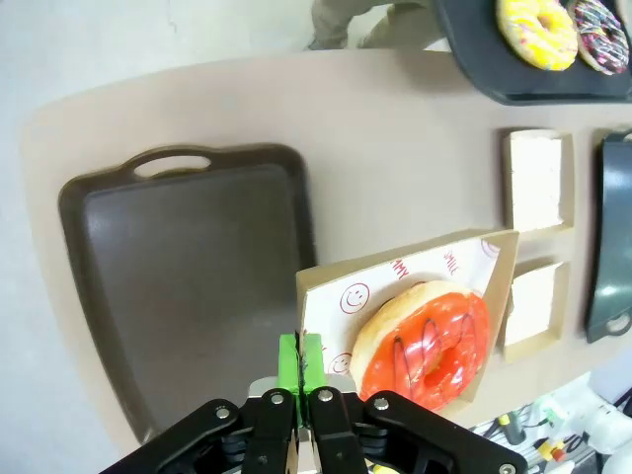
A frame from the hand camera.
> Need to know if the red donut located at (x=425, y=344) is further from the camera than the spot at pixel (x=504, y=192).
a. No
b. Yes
a
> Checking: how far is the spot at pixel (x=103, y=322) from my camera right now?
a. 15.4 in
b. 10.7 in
a
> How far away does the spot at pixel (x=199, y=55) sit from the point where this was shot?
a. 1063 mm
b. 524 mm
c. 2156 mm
a
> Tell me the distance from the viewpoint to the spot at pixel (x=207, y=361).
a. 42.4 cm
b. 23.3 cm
a
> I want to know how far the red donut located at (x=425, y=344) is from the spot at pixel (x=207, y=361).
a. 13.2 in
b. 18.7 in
a
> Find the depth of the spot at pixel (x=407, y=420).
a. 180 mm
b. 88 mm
b
